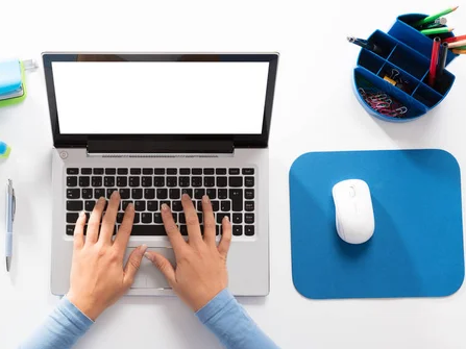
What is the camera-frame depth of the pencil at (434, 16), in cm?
80.3
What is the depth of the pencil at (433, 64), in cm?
79.5
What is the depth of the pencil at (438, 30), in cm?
79.4
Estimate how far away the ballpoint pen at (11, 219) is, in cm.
84.4
